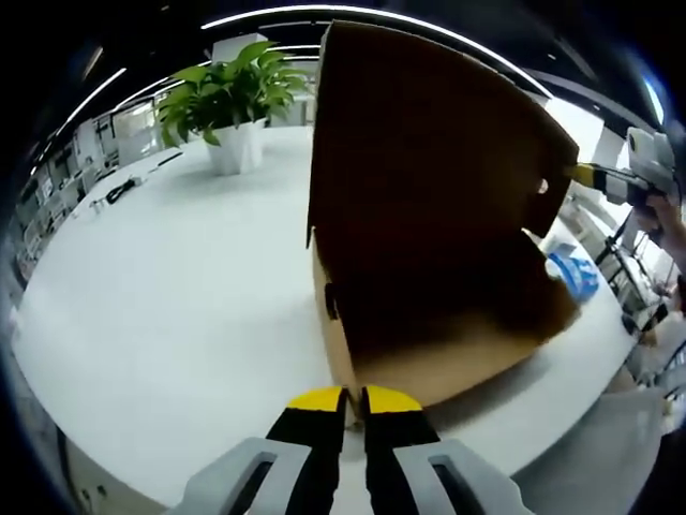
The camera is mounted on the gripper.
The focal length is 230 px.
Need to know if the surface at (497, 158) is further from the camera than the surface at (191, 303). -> No
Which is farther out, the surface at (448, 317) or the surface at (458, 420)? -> The surface at (448, 317)
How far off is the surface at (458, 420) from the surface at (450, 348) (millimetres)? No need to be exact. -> 77 mm
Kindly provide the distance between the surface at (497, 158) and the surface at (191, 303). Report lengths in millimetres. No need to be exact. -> 376 mm
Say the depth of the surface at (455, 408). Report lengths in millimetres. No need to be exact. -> 184 mm
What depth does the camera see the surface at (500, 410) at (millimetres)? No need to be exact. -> 183 mm
